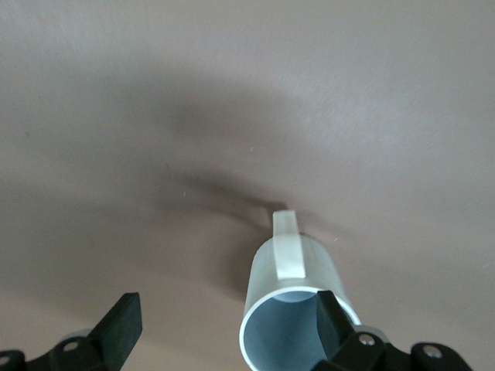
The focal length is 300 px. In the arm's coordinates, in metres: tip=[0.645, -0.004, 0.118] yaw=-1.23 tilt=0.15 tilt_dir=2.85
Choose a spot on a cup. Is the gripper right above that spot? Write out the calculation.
Cup: at (292, 267)
Where the gripper would land: (247, 221)
Offset right in the picture ≈ 0.036 m
Offset up in the picture ≈ -0.003 m
Picture right, in the arm's axes = (cos(yaw), sin(yaw)) = (cos(-1.23), sin(-1.23)) = (0.334, -0.942)
Picture up, in the arm's axes = (-sin(yaw), cos(yaw)) = (0.942, 0.334)
Move = offset right × picture right + offset up × picture up = 0.036 × (0.334, -0.942) + (-0.003) × (0.942, 0.334) = (0.009, -0.035) m
Target = tip + move = (0.645, -0.004) + (0.009, -0.035) = (0.654, -0.039) m
Distance to move = √(0.009² + (-0.035)²) = 0.036 m
Lined up (within 0.02 m)? 0.036 ≥ 0.02, so no
